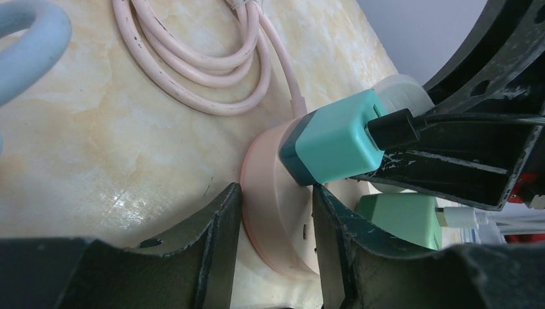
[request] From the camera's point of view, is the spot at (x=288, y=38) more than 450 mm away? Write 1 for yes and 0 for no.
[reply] 0
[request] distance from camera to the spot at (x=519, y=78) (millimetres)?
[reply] Roughly 119 mm.
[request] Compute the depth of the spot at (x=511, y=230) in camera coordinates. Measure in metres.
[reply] That's 0.680 m.
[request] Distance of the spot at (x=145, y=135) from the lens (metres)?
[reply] The camera is 0.129 m from the spot at (x=145, y=135).
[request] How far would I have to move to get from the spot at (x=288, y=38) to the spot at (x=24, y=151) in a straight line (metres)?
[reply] Roughly 0.199 m in a straight line.
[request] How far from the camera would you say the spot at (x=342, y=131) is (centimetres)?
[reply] Maybe 12.3 cm.
